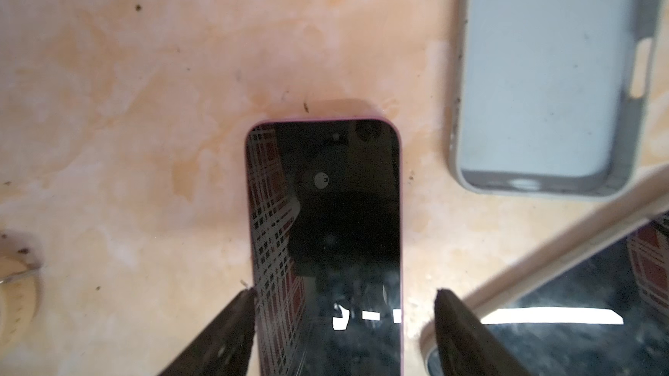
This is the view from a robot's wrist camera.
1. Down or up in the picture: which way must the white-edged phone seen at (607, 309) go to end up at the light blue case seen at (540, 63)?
Up.
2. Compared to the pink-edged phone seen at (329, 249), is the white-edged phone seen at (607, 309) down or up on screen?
Down.
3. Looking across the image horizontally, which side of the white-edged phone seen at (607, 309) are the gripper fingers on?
Left.
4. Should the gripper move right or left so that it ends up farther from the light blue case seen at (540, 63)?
Left.
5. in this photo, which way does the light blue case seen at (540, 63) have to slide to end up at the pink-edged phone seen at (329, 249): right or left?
Left.
